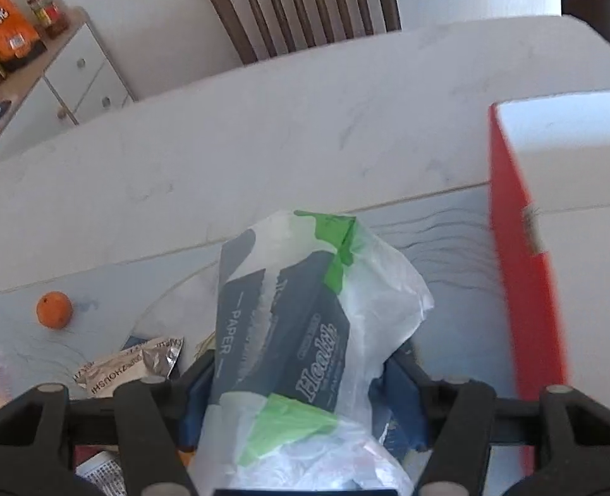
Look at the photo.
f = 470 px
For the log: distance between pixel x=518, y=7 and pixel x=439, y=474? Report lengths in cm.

138.4

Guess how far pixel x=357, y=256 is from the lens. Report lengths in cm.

12.2

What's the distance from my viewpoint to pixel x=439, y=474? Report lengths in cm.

6.1

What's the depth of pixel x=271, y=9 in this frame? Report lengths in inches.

43.5

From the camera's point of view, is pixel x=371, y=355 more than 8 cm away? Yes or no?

Yes

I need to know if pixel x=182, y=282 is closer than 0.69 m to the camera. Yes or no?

Yes

